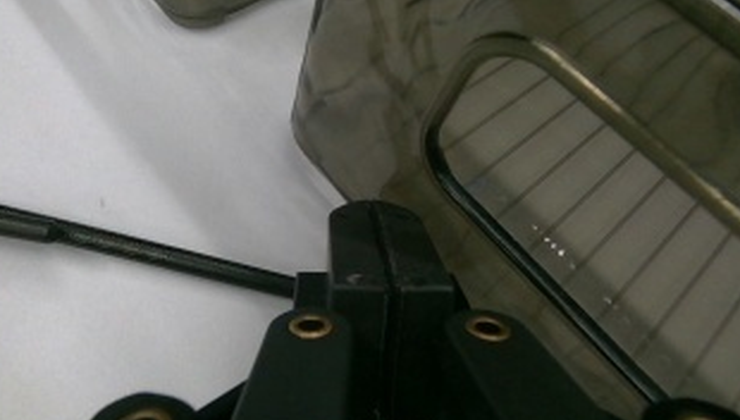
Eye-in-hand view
Say whether pixel column 10, row 196 is located less than 20 cm from the camera that shot this. Return JSON.
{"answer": true}
Which of pixel column 335, row 244 or pixel column 29, row 8 is the shorter distance from the camera? Return JSON.
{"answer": "pixel column 335, row 244"}
Between pixel column 504, row 363 and the black chopsticks @ column 27, row 225, which is nearer the lens? Return JSON.
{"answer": "pixel column 504, row 363"}
Camera distance of pixel column 125, row 115 in centimetres? Return JSON.
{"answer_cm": 11.7}
Does the gap between the lens and pixel column 91, row 204 exceed 20 cm? Return JSON.
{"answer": false}
Say the depth of pixel column 340, row 106. Report lengths in centimetres. Return JSON.
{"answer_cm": 10.1}
